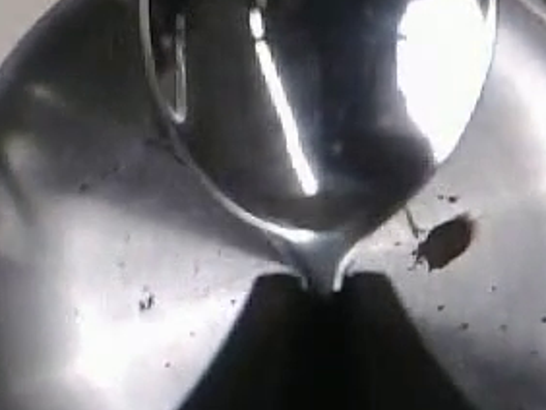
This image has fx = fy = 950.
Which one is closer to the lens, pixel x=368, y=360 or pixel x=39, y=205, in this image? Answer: Pixel x=368, y=360
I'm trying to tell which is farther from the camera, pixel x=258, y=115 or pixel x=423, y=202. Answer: Pixel x=423, y=202
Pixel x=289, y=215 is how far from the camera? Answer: Roughly 4.3 inches
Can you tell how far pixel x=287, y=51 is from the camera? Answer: Roughly 4.1 inches
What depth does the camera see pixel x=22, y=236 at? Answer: Roughly 11.1 inches
